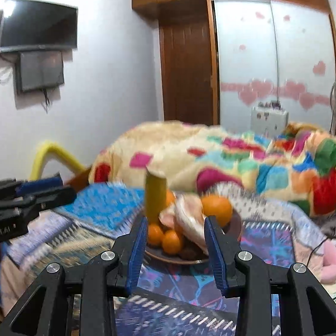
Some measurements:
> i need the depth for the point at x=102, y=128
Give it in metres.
roughly 1.81 m
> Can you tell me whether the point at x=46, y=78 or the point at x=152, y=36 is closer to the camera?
the point at x=46, y=78
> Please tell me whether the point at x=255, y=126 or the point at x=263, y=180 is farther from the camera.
the point at x=255, y=126
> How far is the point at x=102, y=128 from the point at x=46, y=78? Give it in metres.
roughly 0.85 m
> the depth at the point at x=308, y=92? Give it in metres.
roughly 1.51 m
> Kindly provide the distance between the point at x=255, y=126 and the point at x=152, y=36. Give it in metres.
roughly 2.20 m
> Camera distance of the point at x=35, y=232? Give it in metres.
roughly 0.32 m
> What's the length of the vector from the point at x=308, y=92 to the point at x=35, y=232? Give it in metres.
roughly 2.42 m
